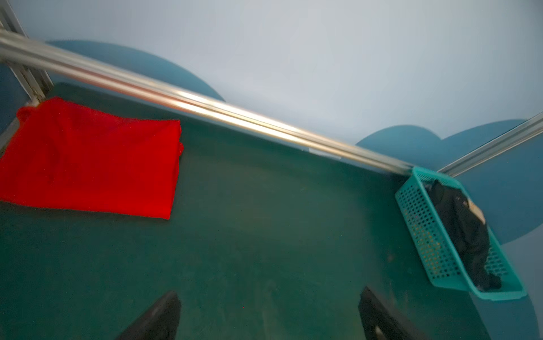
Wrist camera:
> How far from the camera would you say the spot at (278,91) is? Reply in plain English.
It's 45.4 centimeters away.
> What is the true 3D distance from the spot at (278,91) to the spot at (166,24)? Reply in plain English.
About 24.3 centimeters apart.
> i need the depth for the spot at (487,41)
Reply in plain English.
38.1 centimeters, roughly.
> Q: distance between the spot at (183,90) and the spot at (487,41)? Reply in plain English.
Looks like 61.9 centimeters.
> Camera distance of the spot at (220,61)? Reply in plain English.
Estimated at 39.2 centimeters.
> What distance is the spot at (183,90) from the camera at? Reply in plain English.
That's 39.0 centimeters.
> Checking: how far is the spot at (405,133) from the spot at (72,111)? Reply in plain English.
Close to 80.4 centimeters.
